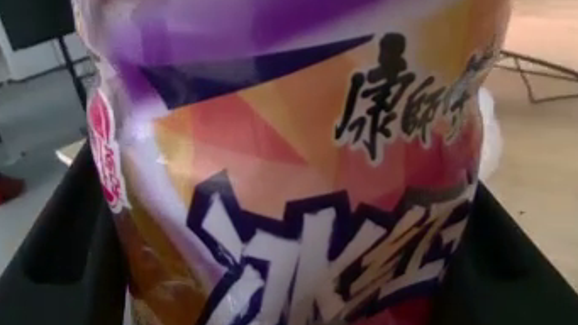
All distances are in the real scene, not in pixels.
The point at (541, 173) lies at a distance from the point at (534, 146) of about 5 cm.
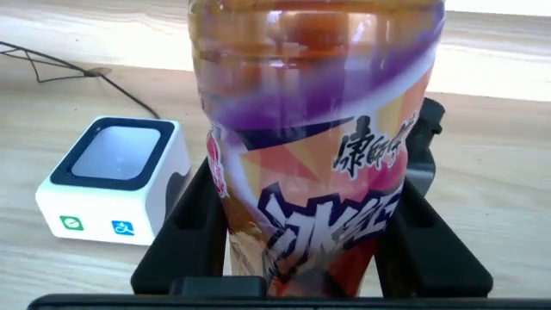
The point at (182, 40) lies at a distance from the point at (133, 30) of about 9 cm.
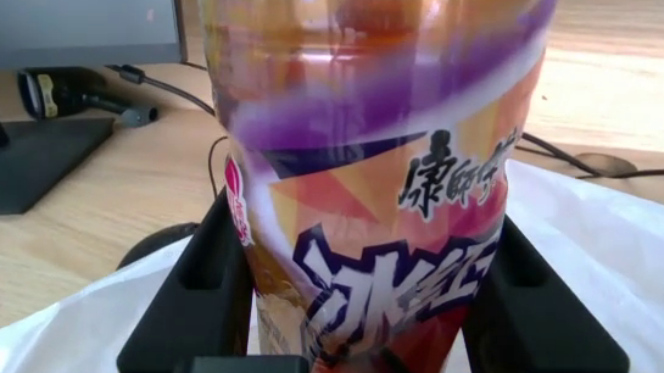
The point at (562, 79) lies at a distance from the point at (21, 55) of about 47 cm.
